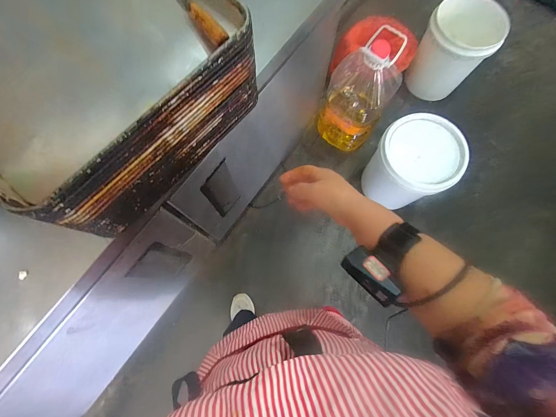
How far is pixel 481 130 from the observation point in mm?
1584

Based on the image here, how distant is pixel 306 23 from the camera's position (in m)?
0.666

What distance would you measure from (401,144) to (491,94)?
1030mm

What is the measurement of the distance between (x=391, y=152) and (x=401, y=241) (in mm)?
810

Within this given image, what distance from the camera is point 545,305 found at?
1.218m

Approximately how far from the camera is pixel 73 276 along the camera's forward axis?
49.6cm

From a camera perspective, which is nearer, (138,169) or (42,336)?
(138,169)

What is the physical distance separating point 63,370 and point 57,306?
11.44 inches

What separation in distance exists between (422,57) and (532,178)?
77.3 cm

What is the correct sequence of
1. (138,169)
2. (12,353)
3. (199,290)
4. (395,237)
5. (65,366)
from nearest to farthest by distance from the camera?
(395,237) < (138,169) < (12,353) < (65,366) < (199,290)

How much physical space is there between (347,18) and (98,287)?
1.906 meters

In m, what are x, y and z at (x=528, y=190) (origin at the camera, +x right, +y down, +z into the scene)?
(1.186, -0.086, 1.333)

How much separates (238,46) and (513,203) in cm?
156.3

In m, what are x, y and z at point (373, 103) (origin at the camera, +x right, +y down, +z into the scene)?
(0.370, -0.404, 1.088)

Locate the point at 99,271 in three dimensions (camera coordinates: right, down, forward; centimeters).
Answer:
(-33.9, 12.0, 53.5)

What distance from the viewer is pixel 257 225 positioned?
1.322 meters

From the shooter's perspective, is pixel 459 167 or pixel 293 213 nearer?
pixel 459 167

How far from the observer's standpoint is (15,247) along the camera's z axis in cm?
49.8

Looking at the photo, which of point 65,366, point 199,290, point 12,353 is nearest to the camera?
point 12,353

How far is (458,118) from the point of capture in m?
1.465

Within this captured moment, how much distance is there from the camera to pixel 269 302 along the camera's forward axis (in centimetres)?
129.4

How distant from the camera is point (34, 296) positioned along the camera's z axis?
0.482 metres
